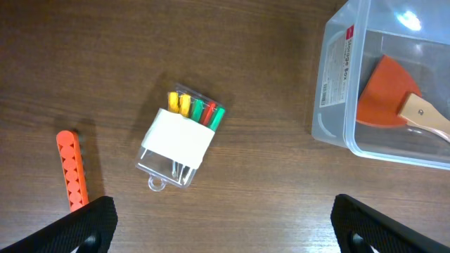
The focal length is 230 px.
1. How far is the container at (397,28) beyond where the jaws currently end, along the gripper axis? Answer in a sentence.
Only counting the approach direction, the container at (397,28) is forward of the fingertip plane by 10.2 inches.
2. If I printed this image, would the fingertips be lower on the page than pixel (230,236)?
No.
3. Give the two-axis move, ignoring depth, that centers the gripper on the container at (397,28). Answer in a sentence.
Aligning the claw with the container at (397,28) in the tool frame takes 9.0 inches right and 2.3 inches up.
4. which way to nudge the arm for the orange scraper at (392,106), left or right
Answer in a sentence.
To bring the tool in line with the orange scraper at (392,106), nudge it right.
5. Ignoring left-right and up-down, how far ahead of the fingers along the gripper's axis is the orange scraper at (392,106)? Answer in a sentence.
Measured along the approach axis, the fingertips are short of the orange scraper at (392,106) by 8.6 inches.
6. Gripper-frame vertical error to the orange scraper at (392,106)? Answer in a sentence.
The up/down offset of the orange scraper at (392,106) from the tool axis, in the gripper's own frame, is 1.5 inches down.
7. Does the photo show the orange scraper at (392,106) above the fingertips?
Yes.
